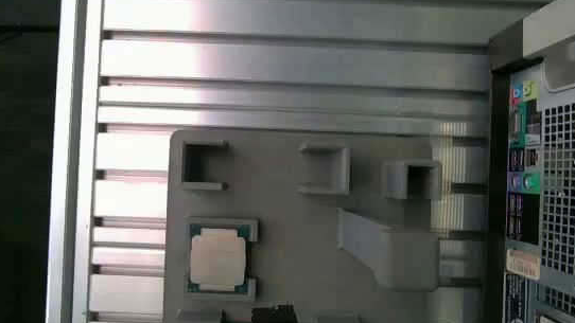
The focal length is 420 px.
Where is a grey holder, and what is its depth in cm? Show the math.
Location: (403, 256)
Endpoints: (379, 283), (394, 226)
Size in pixels = sqrt((394 - 379)**2 + (283 - 226)**2) = 59 px
Physical size ~ 2.9 cm
Distance from the camera = focal length * physical size / size in pixels = 420 * 2.9 / 59 = 20.6 cm
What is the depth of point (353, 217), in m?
0.305
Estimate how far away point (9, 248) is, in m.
1.195
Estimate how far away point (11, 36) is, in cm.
110.1
